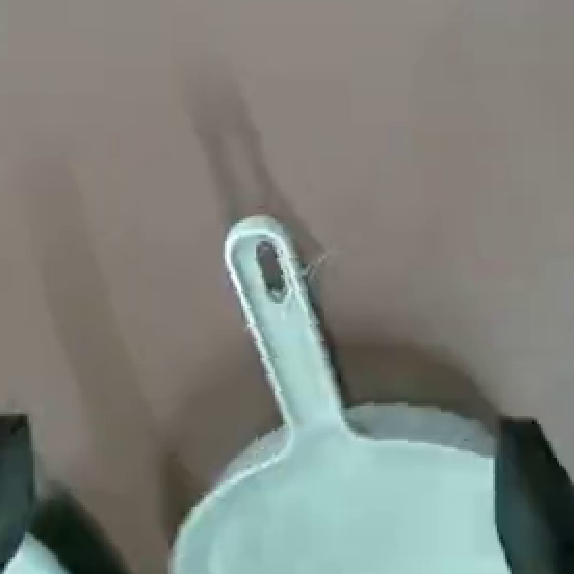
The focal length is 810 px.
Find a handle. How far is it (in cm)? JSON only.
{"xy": [258, 250], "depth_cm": 43.2}
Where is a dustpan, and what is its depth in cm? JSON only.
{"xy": [346, 537], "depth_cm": 45.9}
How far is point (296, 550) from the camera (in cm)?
46.4
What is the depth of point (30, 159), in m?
0.459
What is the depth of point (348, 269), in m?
0.451
